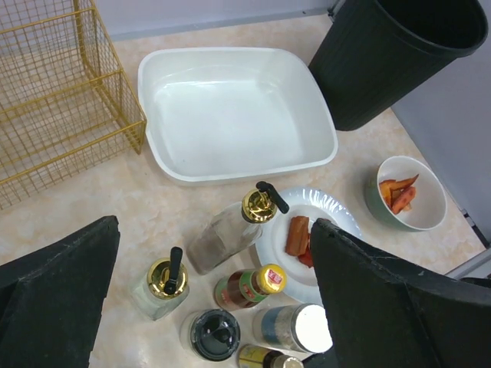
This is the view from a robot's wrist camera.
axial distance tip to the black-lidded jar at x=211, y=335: 4.0 centimeters.
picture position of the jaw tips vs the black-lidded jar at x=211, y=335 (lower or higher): Higher.
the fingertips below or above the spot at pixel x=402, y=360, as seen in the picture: Above.
